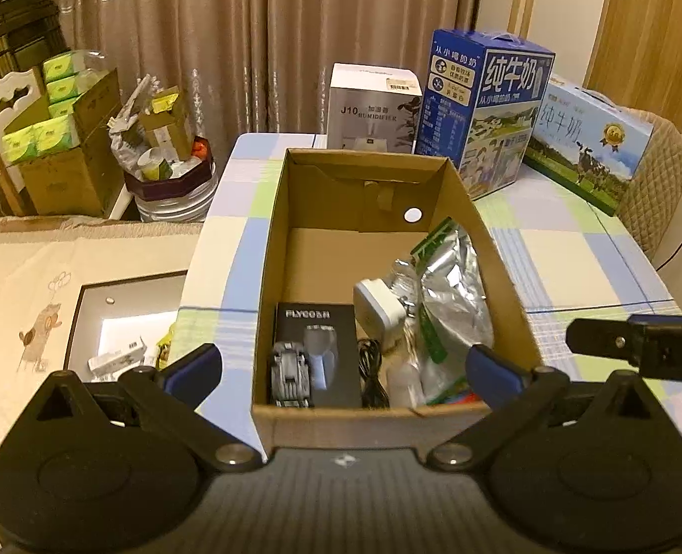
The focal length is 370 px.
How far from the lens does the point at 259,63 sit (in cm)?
132.7

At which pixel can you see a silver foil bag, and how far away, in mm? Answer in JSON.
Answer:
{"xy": [447, 290], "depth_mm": 353}

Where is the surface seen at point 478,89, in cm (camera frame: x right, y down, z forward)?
(18.4, -24.8, 42.7)

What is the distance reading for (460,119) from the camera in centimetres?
46.9

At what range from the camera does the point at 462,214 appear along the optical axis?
16.45 inches

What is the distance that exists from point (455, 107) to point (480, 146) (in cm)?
8.0

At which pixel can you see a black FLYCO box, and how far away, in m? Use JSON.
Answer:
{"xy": [315, 334], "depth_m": 0.356}

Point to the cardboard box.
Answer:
[275,251]

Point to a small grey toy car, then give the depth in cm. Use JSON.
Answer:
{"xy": [288, 380], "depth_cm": 29.9}

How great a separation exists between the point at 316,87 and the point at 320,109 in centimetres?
10.9

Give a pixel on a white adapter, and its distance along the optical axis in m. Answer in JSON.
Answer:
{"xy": [377, 307], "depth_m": 0.363}

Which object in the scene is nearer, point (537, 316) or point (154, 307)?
point (537, 316)

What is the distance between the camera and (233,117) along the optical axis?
1.556 m

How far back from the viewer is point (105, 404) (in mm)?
79

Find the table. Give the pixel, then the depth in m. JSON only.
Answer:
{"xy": [574, 260], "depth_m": 0.530}

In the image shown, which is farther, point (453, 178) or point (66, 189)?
point (66, 189)

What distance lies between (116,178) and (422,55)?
1.285 meters

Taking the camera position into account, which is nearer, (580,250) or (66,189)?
(580,250)

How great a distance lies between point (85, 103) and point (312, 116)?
3.289 feet

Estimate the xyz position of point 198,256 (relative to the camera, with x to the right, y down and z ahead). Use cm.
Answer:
(-19.4, -2.7, 48.2)

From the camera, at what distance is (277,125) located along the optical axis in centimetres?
155.2

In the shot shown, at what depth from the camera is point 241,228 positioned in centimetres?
52.4

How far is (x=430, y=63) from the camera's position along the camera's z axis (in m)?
0.461
